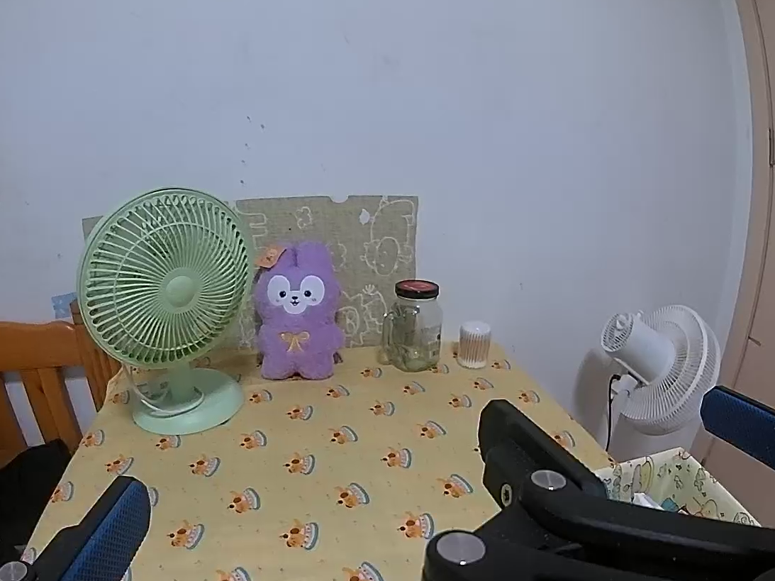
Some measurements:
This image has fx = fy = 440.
> If the purple plush bunny had been mistakenly moved to exactly where the green desk fan is, which way would it need to go back in the image, left or right?
right
> A helper must lay a rope straight from the camera to one object. Which requires the longest rope, the green desk fan or the purple plush bunny?
the purple plush bunny
> Packing a shelf left to right in the order shown in the photo, does the purple plush bunny go in before or after the green desk fan?
after
> A rope from the camera is just long enough to reach the green desk fan. Would it reach the purple plush bunny too?
no
